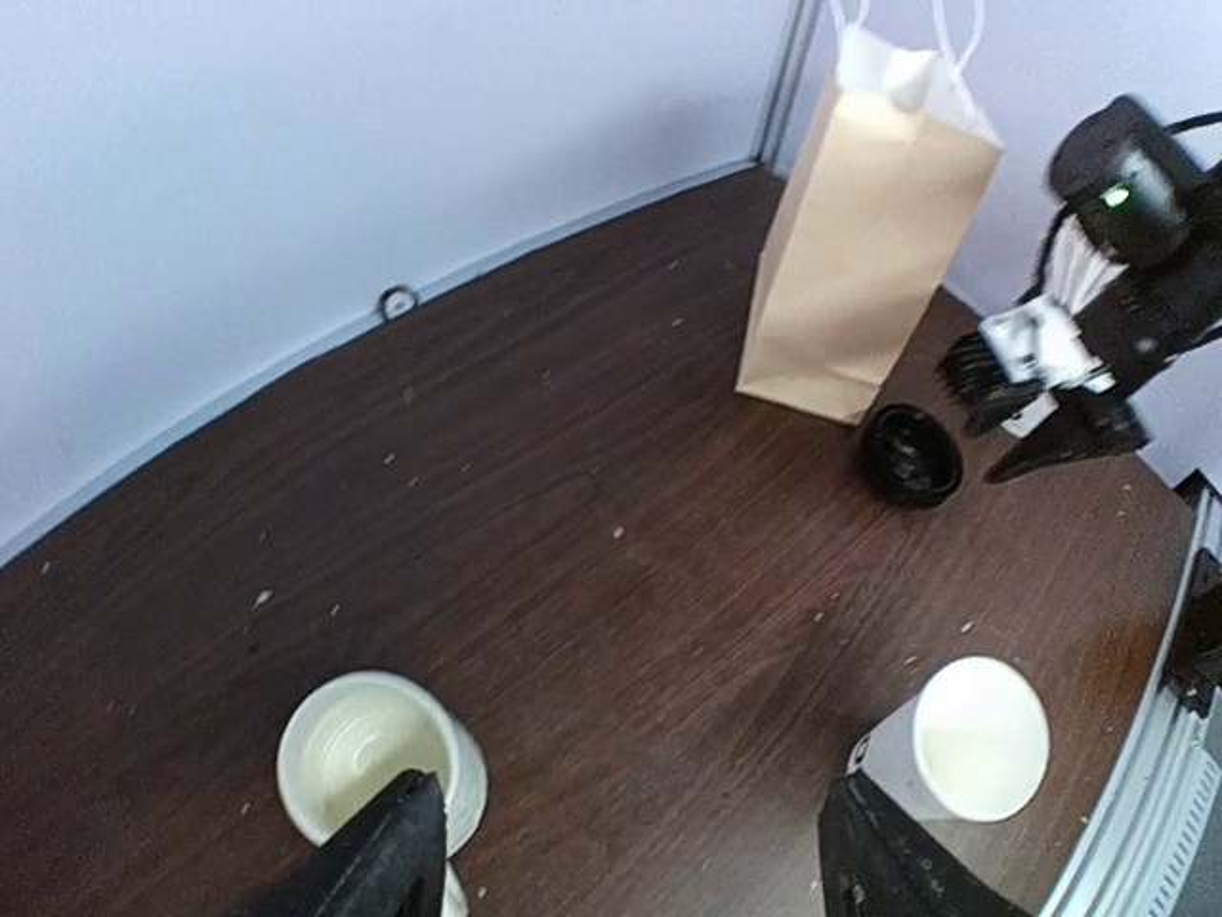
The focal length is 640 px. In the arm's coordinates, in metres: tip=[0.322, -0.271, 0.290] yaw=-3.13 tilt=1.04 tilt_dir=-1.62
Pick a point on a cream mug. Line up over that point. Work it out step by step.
Cream mug: at (371, 755)
Going straight down, the gripper lands at: (581, 855)
Gap right in the image ~ -0.124 m
Gap up in the image ~ 0.045 m
Image right, in the arm's axes = (cos(yaw), sin(yaw)) = (cos(-3.13), sin(-3.13)) = (-1.000, -0.012)
Image up, in the arm's axes = (-sin(yaw), cos(yaw)) = (0.012, -1.000)
Move = gap right * image right + gap up * image up = -0.124 * (-1.000, -0.012) + 0.045 * (0.012, -1.000) = (0.125, -0.044) m
Goal = tip + move = (0.322, -0.271) + (0.125, -0.044) = (0.447, -0.315) m
Distance to move = sqrt(0.125**2 + (-0.044)**2) = 0.133 m
Lined up already (within 0.02 m)? 0.133 >= 0.02, so no
